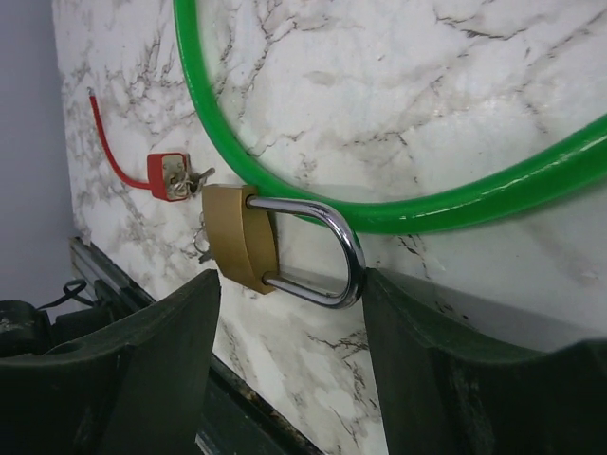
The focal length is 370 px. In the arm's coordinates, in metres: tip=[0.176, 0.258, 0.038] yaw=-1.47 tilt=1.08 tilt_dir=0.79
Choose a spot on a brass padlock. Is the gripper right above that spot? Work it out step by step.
Brass padlock: pixel (237, 220)
Where the gripper would land: (337, 268)
Gap right in the picture ≈ -0.045 m
Gap up in the picture ≈ 0.021 m
Picture right, in the arm's axes = (cos(yaw), sin(yaw)) = (cos(-1.47), sin(-1.47)) = (0.101, -0.995)
Picture up, in the arm's axes = (-sin(yaw), cos(yaw)) = (0.995, 0.101)
Move = gap right × picture right + gap up × picture up = -0.045 × (0.101, -0.995) + 0.021 × (0.995, 0.101) = (0.016, 0.047) m
Target = tip + move = (0.176, 0.258) + (0.016, 0.047) = (0.192, 0.305) m
Distance to move = √(0.016² + 0.047²) = 0.050 m
Lined up (within 0.02 m)? 0.050 ≥ 0.02, so no
